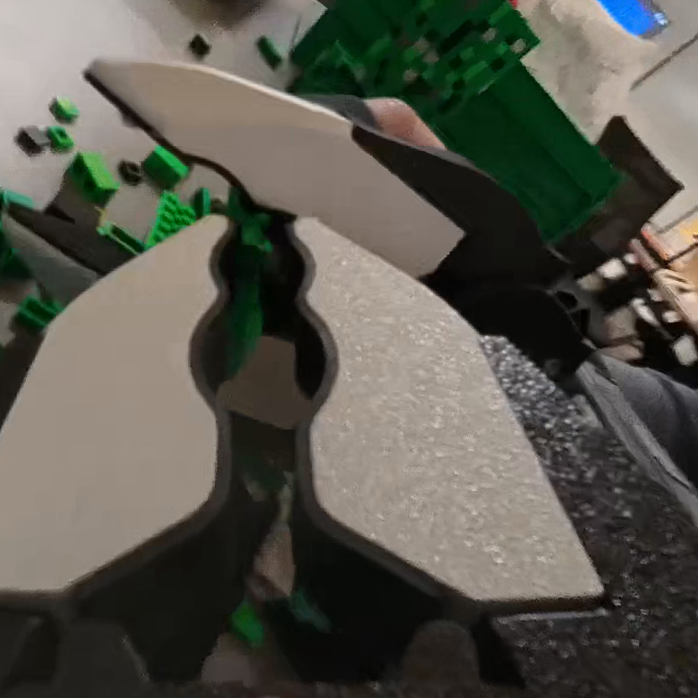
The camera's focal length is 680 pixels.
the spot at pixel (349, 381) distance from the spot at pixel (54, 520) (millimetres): 39
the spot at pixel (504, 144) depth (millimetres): 568
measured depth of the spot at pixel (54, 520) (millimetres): 68
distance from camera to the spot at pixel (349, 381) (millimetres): 89
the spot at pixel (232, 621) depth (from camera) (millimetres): 170
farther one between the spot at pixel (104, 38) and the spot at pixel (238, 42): spot at pixel (238, 42)
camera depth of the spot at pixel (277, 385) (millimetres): 179
